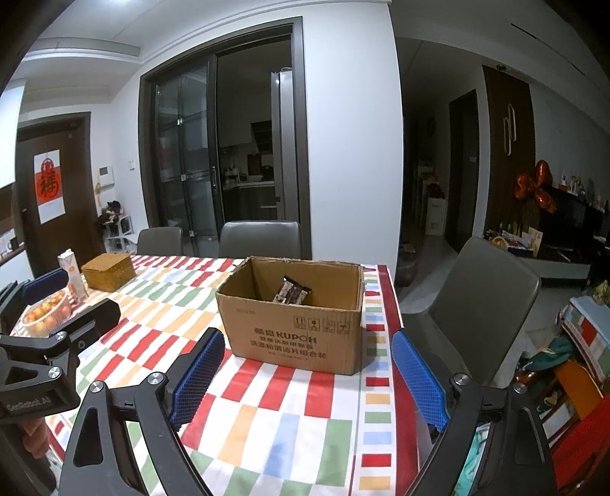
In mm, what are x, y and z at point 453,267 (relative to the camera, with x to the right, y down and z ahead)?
(521, 16, 732)

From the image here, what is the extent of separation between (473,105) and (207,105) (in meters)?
2.802

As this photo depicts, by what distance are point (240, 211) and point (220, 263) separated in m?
3.090

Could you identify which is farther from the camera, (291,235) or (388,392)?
(291,235)

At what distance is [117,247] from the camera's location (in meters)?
1.785

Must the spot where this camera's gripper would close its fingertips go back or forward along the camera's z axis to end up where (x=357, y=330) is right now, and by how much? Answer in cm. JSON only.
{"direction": "forward", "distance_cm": 19.2}

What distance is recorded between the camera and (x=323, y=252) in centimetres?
161.3

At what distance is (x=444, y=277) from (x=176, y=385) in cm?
246.6

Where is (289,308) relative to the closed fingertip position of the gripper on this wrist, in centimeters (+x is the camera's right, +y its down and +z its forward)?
(-2.8, 2.8, 19.7)

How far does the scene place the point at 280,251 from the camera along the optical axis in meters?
0.929

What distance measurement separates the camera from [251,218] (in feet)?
12.211

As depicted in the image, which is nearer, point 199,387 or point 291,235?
point 199,387

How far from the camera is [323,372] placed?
1.247ft

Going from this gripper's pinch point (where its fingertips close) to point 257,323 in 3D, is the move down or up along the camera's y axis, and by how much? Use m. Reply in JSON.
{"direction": "down", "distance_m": 0.059}

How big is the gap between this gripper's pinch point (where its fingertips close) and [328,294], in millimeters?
344

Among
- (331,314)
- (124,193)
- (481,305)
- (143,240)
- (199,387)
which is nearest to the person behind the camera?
(199,387)

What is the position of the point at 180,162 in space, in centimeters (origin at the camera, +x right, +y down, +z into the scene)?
(-108.7, -84.6, 164.7)

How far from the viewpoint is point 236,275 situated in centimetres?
42.5

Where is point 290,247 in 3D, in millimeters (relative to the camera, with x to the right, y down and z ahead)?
(-70, -62, 923)

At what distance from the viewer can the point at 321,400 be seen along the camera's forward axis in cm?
32.9

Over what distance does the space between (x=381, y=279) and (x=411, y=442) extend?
491 millimetres

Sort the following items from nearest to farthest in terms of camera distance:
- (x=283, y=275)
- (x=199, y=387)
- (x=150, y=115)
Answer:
(x=199, y=387) → (x=283, y=275) → (x=150, y=115)

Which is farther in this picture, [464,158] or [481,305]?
[464,158]

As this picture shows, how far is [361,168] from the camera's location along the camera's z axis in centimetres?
132.9

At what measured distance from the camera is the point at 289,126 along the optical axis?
1.426m

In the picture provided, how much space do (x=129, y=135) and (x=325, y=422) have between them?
8.304 ft

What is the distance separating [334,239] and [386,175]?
1.770 feet
